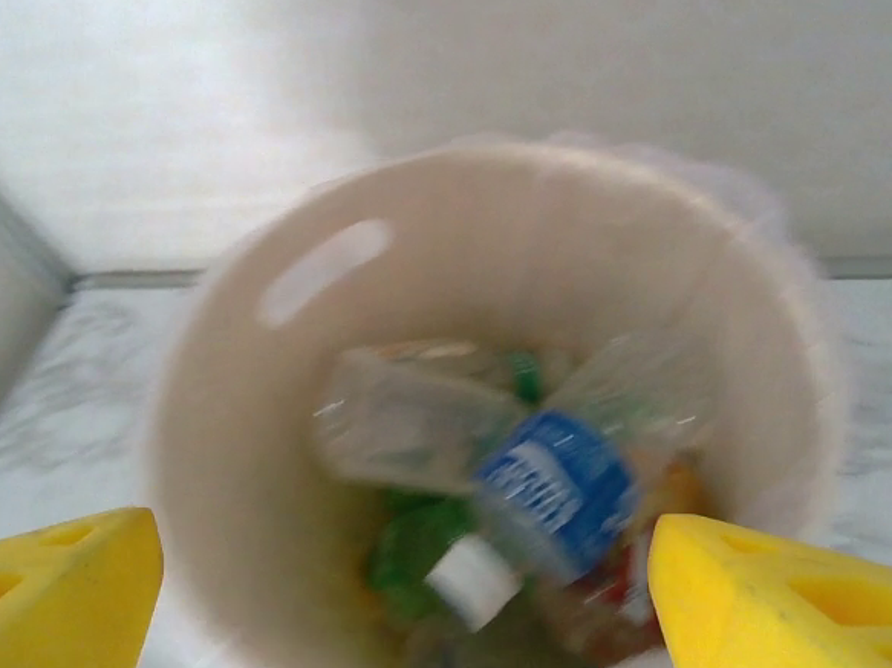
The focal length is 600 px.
I need to know whether the bin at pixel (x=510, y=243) is less than 20 centimetres from the hand's fingertips.

No

